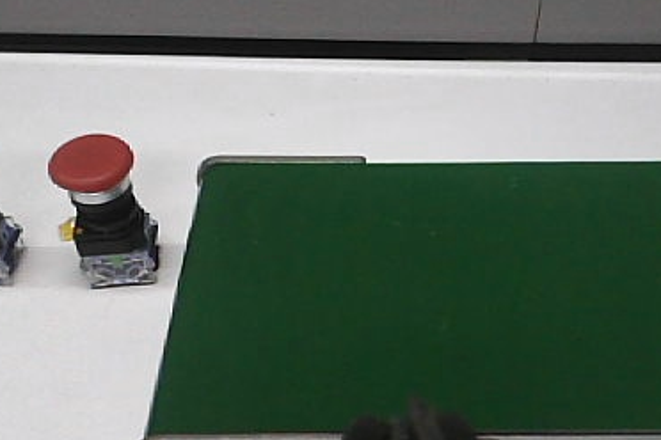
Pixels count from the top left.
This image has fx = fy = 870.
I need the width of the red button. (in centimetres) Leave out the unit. 3.7
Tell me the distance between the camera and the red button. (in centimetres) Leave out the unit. 40.7
